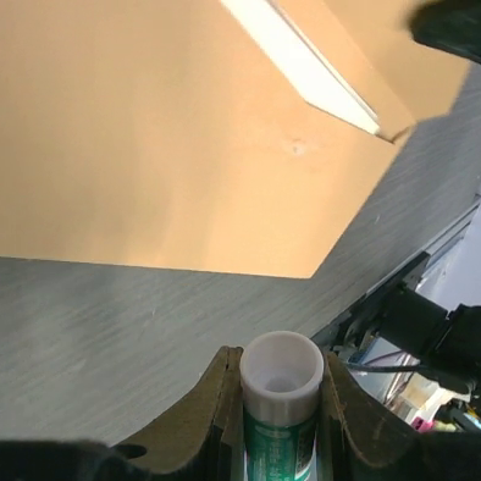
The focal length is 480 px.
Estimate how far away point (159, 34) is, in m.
0.131
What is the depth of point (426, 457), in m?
0.040
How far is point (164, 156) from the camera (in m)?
0.157
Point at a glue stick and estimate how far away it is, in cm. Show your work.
Location: (282, 365)
Opposite edges: (244, 429), (315, 429)
Apparent size = 315 - 244 = 71 px
Actual size: about 1.8 cm
Depth = focal length * actual size / apparent size = 480 * 1.8 / 71 = 12.2 cm
